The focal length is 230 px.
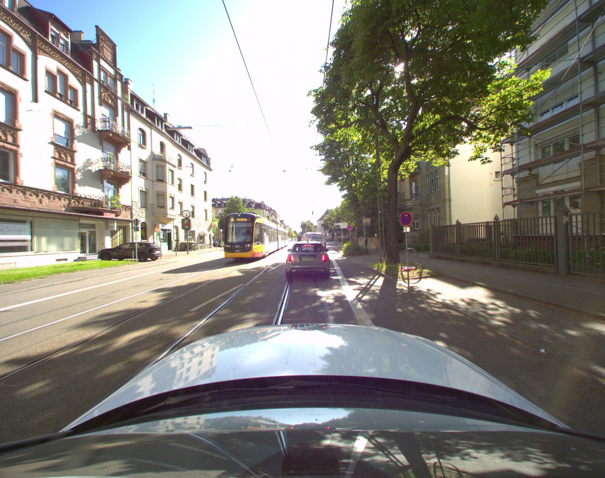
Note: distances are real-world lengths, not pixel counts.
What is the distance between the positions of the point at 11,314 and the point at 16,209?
45.5 ft

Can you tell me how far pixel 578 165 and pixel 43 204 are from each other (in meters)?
32.2

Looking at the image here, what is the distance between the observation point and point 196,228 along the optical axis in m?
37.7

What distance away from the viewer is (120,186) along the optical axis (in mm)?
21987

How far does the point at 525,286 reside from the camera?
6.16m

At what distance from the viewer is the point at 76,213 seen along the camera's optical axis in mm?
16764

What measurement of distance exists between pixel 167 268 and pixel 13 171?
11255mm

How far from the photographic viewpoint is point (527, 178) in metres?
14.3

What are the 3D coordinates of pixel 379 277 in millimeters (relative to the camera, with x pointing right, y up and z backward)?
(2938, -1597, -9101)

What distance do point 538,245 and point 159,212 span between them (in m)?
32.4

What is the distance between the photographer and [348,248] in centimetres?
2106

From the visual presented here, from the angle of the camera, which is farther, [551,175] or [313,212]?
[313,212]

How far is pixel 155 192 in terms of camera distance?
2689 cm

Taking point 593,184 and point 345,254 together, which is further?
point 345,254

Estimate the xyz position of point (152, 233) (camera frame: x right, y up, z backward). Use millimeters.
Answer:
(-18102, 441, -26609)

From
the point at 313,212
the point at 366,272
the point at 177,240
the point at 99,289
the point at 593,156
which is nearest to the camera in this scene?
the point at 99,289

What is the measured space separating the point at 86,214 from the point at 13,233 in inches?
179

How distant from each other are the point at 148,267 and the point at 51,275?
4953 mm

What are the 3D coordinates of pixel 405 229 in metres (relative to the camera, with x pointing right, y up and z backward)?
(11.03, 0.88, -25.31)

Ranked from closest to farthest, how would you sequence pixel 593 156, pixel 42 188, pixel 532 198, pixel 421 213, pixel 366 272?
pixel 366 272
pixel 593 156
pixel 532 198
pixel 42 188
pixel 421 213

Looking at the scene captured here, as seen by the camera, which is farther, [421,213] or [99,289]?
[421,213]

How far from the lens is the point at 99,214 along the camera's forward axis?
748 inches

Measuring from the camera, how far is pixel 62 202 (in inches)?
656
